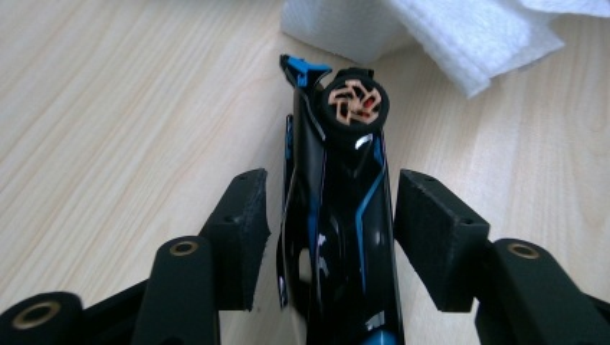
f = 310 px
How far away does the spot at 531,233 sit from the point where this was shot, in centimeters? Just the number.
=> 14.1
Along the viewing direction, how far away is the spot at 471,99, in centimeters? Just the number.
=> 16.9
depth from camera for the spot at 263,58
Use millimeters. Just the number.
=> 191
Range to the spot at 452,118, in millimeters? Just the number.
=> 166
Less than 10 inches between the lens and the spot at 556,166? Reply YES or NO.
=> YES
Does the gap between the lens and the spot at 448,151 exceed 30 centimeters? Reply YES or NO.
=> NO
